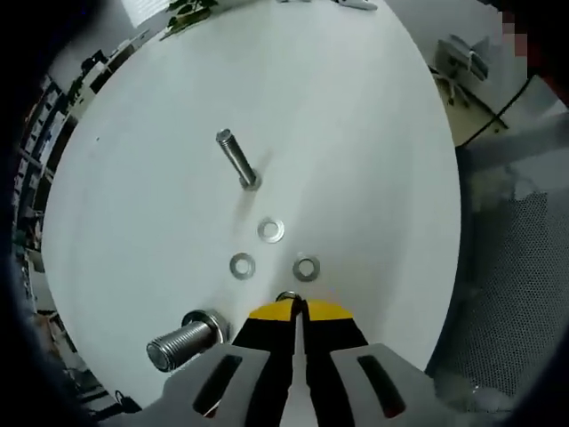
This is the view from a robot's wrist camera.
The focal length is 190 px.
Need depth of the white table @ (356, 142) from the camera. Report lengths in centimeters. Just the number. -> 15.2
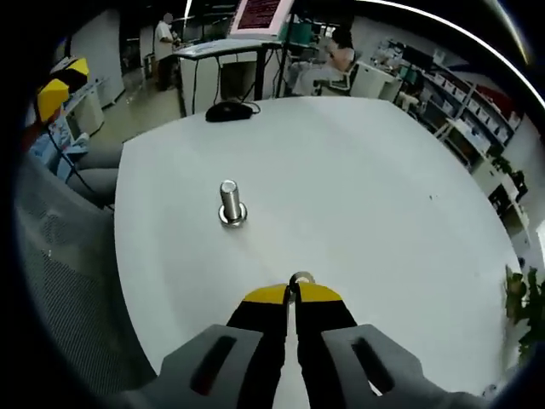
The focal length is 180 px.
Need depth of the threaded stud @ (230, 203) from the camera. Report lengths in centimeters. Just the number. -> 18.6
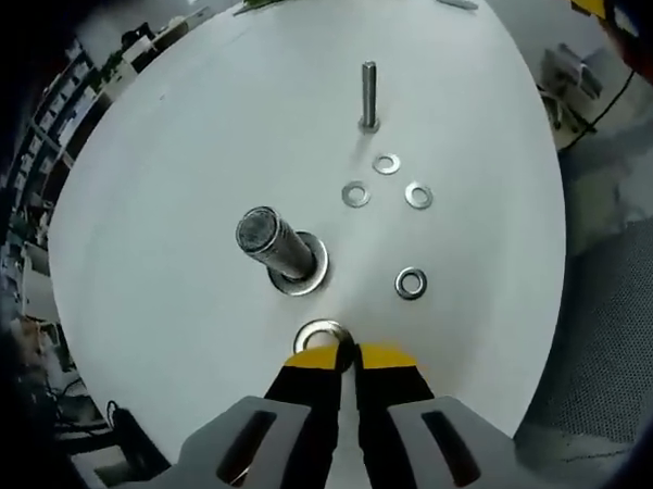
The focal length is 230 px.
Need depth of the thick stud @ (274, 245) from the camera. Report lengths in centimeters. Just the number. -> 7.8
